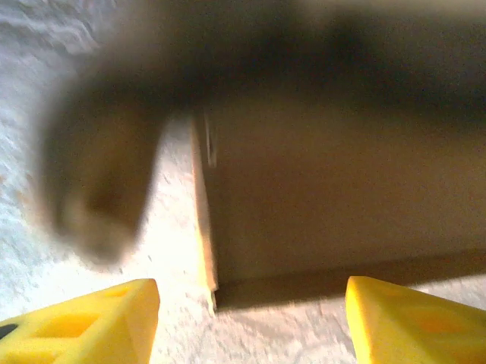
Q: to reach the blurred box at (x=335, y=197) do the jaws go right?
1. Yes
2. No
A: 1
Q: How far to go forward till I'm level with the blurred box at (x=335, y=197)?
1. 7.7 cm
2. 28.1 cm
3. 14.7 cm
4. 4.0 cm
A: 1
